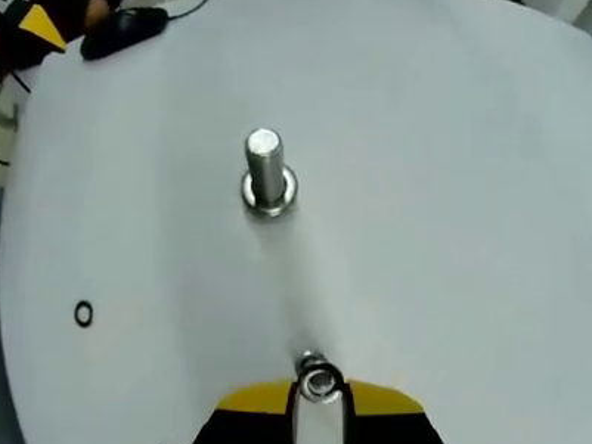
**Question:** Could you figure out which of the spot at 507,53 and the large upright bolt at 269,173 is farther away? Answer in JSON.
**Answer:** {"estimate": "spot at 507,53"}

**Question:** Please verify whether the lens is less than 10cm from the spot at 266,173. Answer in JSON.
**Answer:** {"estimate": false}

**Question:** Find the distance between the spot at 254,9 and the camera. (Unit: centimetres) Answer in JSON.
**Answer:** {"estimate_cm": 29.7}

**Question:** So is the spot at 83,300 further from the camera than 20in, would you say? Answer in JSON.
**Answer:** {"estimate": false}

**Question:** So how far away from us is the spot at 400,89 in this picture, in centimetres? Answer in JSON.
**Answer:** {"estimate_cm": 25.4}

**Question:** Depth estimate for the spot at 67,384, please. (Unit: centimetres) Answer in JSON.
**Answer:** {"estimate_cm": 15.6}

